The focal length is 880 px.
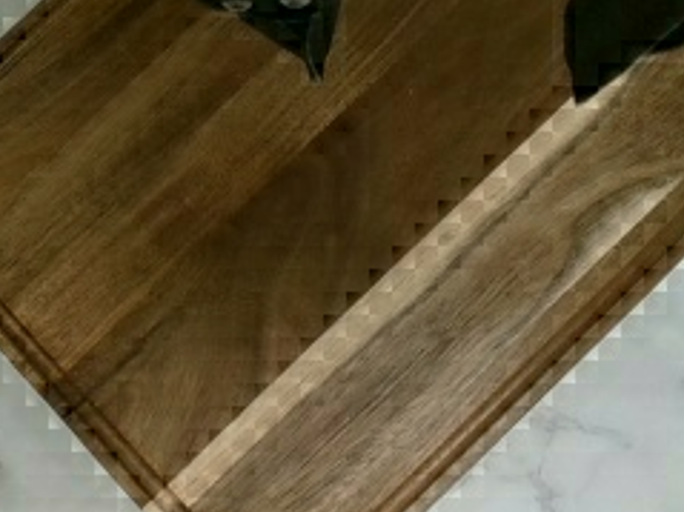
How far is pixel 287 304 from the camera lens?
0.42 metres

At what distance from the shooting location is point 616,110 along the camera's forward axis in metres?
0.43

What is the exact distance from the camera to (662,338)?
0.43 m

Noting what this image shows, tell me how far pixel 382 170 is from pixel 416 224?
3.1 cm

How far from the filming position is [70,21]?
17.02 inches

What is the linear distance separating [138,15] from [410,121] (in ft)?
0.47

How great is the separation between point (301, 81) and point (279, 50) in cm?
1.9

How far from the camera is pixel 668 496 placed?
42.1 centimetres

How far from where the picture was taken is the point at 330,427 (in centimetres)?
41.2

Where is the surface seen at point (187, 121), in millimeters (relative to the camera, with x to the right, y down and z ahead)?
(-76, -66, 426)

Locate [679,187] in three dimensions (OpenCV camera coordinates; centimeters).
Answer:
(15.8, -3.3, 42.9)

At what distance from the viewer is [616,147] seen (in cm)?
42.9

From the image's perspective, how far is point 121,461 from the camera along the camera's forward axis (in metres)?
0.41

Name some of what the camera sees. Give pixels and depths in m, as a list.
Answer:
- wooden tray board (347, 258): 0.421 m

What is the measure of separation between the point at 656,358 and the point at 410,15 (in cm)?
20.1
